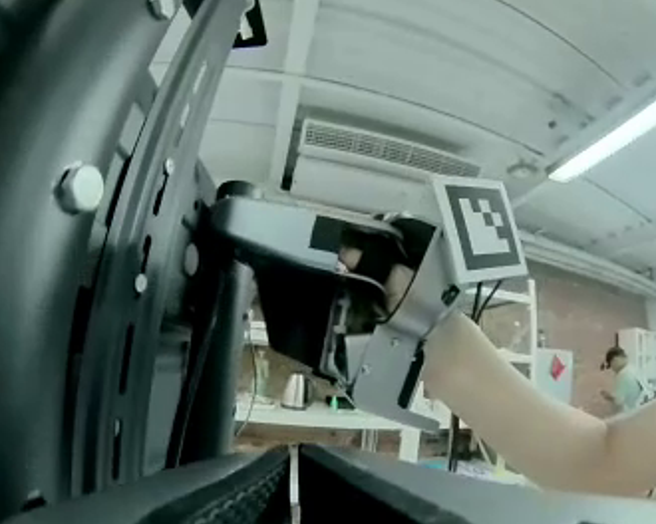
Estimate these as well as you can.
1. distance from the curved bracket @ [44, 199] to point [521, 233]? No need to be exact.
Approx. 3159 millimetres.
2. Say the depth of the curved bracket @ [44, 199]. No need to be exact.
Approx. 64 millimetres.
3. Measure how far point [527, 395] and point [330, 225] are from each other. No need to be exact.
Approx. 199 millimetres.
4. When you look at this photo, can you tell me which of the two, point [209, 149] or point [181, 92], is positioned farther away from the camera that took it?
Point [209, 149].
5. Distance of point [364, 286] from the lens? No need to be exact.
Approx. 181 millimetres.
6. How far are point [392, 181] and point [364, 286] from each other? No need to be exact.
Approx. 2096 millimetres.
7. Does the camera see point [521, 233] from a shorter distance than point [392, 181]? Answer yes or no.
No.
